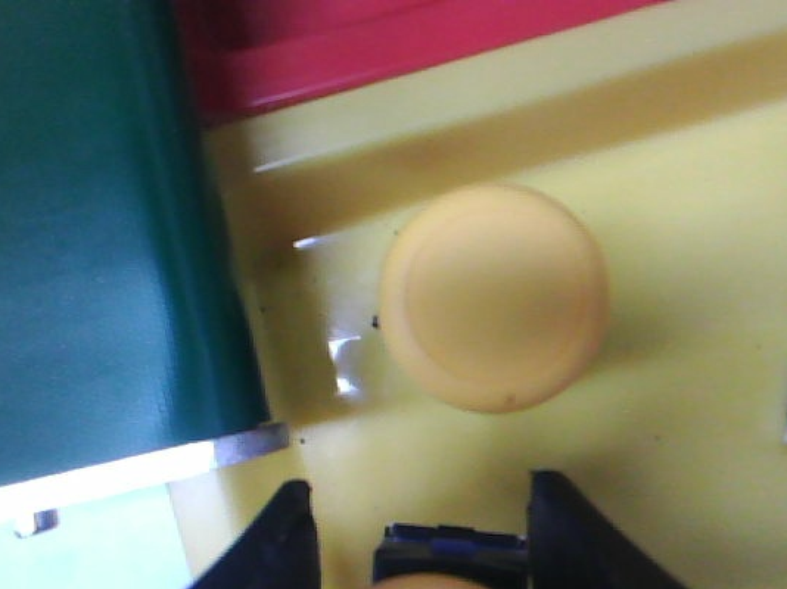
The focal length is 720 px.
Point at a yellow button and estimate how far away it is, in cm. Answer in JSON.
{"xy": [495, 293], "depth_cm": 11.7}
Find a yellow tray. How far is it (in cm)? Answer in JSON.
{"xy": [714, 133], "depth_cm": 19.9}
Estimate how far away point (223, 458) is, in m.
0.123
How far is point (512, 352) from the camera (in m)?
0.117
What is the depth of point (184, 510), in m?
0.159
